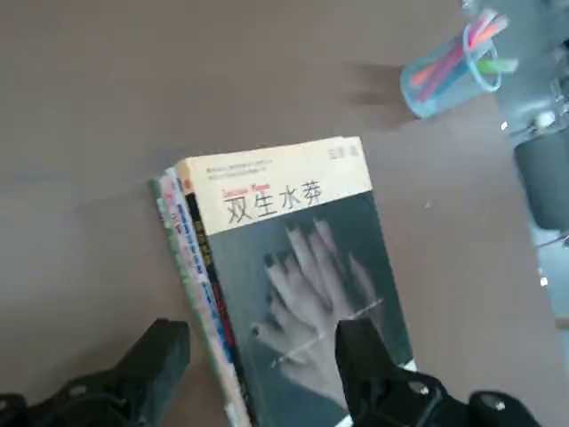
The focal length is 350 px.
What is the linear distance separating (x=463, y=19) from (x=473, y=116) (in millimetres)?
211

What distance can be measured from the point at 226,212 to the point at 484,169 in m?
0.556

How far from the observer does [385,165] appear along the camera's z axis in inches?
17.15

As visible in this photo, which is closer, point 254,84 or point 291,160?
point 291,160

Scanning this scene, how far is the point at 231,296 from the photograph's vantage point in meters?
0.219

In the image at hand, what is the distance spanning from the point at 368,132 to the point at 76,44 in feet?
1.020

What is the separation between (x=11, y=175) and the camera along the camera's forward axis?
0.681 ft

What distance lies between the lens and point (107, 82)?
25.0cm

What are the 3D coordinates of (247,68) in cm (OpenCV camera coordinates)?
(-3.8, -14.2, 32.9)

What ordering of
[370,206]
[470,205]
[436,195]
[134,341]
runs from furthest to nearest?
[470,205] → [436,195] → [370,206] → [134,341]

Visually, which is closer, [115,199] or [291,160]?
[115,199]

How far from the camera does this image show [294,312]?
9.65 inches

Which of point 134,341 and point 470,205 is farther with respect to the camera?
point 470,205

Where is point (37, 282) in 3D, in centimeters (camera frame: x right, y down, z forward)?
(-15.1, 4.0, 20.7)

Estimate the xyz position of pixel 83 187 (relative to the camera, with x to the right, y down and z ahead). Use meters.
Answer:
(-0.137, -0.020, 0.230)

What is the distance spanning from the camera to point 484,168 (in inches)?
23.98

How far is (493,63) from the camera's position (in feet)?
1.470

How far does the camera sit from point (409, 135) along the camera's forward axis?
48.0 centimetres

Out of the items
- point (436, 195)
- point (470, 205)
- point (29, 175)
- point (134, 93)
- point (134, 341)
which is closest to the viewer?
point (29, 175)

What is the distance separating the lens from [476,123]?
622 mm

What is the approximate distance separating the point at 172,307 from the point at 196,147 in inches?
5.06

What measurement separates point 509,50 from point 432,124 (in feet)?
11.884

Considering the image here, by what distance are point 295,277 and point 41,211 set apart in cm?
17.1
